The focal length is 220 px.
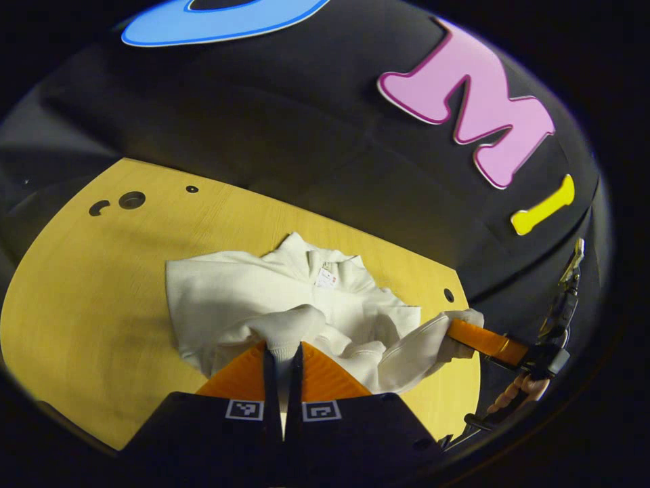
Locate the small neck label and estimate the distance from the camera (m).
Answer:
(326,277), 0.402 m

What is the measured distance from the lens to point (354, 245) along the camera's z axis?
1.694ft

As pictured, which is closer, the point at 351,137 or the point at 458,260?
the point at 351,137

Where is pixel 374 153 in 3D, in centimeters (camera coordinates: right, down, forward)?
(8.2, -16.0, 30.9)

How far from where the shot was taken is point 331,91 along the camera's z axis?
0.214 metres

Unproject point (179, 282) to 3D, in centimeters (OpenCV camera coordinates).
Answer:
(-20.4, 6.3, 25.1)

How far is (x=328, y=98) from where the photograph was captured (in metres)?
0.224

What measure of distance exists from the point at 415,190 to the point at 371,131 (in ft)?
0.523

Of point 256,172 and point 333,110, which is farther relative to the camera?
point 256,172

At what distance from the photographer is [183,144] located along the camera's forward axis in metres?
0.275

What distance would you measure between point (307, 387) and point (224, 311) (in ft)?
0.707

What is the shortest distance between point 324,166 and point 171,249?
0.990 feet

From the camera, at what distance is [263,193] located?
41.9 cm

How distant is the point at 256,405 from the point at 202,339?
21.2cm

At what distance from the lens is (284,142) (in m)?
0.294

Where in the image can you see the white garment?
[233,291]

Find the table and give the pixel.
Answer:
(76, 318)

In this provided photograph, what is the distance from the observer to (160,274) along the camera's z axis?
10.06 inches

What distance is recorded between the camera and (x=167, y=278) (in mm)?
247

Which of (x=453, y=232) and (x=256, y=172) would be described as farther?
(x=453, y=232)
